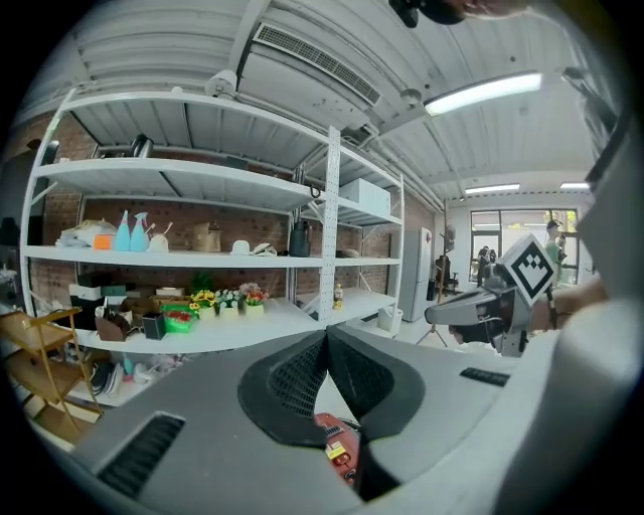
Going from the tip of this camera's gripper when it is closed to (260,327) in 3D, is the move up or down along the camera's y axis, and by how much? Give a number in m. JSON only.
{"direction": "down", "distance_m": 0.373}

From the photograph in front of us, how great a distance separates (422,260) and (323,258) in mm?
1936

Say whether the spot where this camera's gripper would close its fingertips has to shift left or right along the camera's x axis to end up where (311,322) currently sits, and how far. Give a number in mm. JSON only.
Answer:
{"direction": "left", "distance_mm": 96}

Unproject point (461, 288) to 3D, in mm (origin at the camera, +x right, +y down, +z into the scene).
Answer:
(4323, 987, 3832)

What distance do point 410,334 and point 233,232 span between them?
8.053 feet

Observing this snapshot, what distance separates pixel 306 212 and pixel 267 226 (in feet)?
1.31

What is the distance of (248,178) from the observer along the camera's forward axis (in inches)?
25.65

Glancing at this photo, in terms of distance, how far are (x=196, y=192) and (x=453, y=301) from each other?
138.1 cm

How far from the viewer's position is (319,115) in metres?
1.31

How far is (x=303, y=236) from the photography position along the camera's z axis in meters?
0.90

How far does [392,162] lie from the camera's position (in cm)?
209.5

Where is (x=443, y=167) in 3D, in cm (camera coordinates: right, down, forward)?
(246.2, -186.6, 242.6)

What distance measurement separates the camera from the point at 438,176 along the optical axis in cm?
274.8

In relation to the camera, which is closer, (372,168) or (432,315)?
(432,315)

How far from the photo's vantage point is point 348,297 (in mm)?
1599

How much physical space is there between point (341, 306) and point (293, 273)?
1.823ft

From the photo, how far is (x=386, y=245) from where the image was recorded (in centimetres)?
259.4

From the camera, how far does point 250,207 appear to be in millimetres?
1197

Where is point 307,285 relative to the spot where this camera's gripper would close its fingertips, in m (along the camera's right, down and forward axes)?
(-0.200, 0.263, 1.577)

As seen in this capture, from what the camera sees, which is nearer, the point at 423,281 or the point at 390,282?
the point at 423,281

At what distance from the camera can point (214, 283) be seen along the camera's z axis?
1.12 metres

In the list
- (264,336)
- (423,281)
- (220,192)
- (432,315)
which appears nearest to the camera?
(432,315)

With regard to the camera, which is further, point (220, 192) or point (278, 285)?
point (278, 285)

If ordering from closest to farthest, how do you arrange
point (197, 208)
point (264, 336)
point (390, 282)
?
point (264, 336)
point (197, 208)
point (390, 282)

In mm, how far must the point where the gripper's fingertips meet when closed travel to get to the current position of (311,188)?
881

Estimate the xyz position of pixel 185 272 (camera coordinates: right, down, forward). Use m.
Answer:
(-1.111, 0.120, 0.972)

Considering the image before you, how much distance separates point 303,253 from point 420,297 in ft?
7.50
